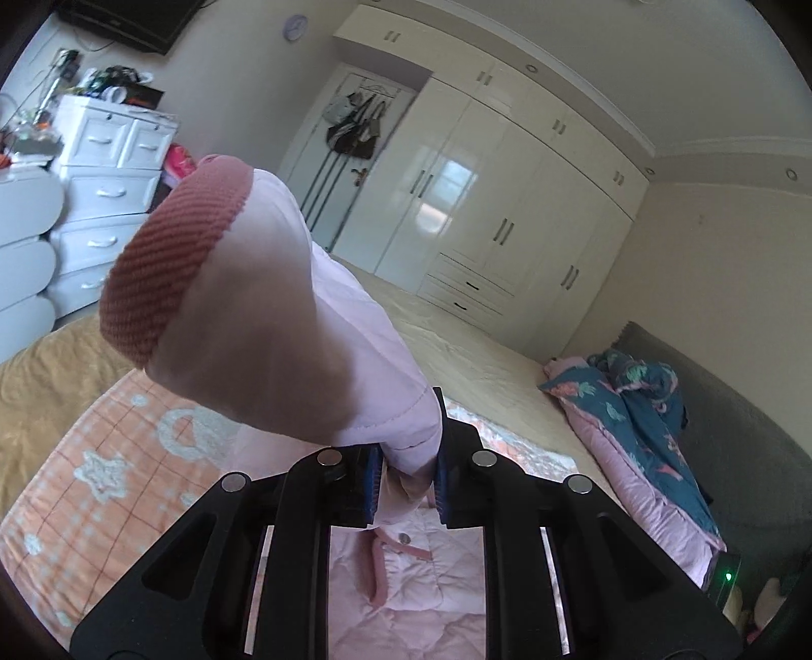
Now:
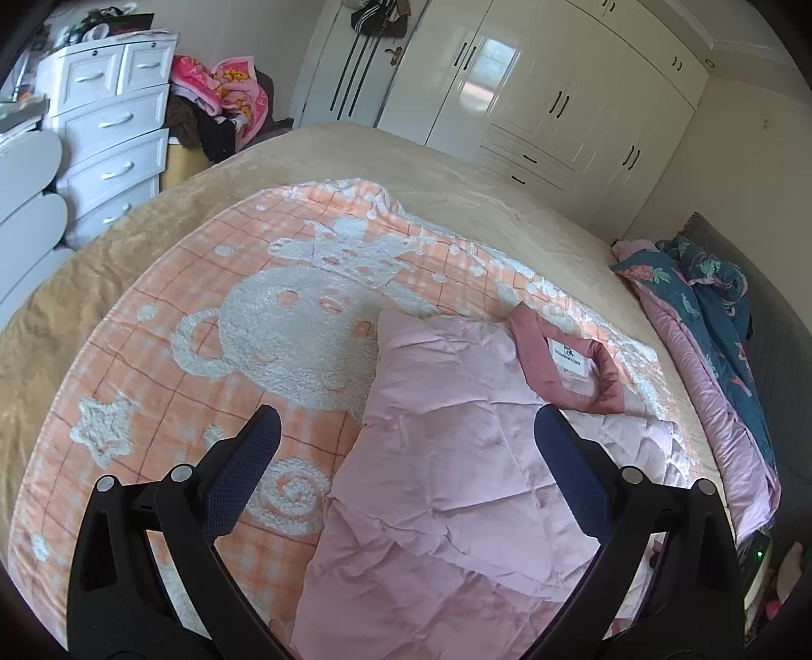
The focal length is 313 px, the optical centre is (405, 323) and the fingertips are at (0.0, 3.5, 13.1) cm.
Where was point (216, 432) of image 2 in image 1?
[189, 496]
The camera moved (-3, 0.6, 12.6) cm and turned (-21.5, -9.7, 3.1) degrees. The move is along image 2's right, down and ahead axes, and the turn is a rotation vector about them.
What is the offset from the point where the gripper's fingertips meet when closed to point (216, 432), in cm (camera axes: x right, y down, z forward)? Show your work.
Match in image 1: (189, 496)
Lens distortion: too large to triangulate
Depth by eye: about 20.0 cm
Right of the camera: about -14.7 cm
Down from the camera: about 8.5 cm
From the fingertips = (right, down, depth) - fingertips = (-14.7, 8.5, 20.0) - (0.0, 3.5, 13.1) = (-14.7, 5.0, 6.9) cm
Between the fingers? no
